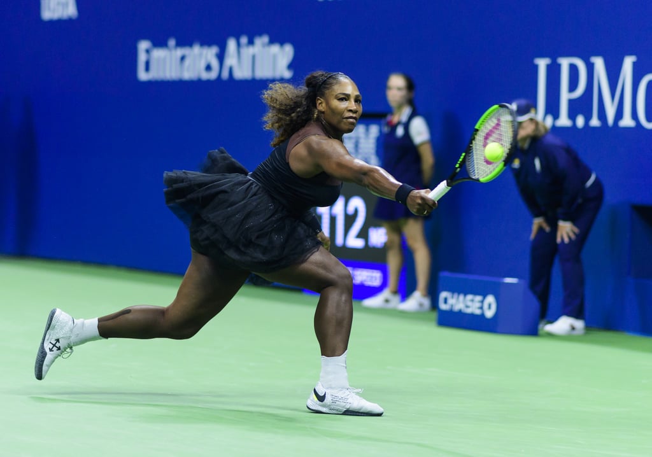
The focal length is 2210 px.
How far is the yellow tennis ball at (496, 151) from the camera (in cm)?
1118.0
